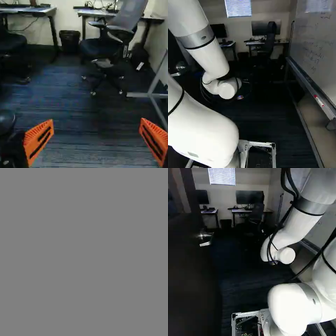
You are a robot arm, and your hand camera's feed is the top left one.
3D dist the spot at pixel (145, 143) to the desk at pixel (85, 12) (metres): 1.76
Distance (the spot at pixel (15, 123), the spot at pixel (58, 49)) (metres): 1.69
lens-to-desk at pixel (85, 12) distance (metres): 1.69
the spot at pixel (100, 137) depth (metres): 1.02
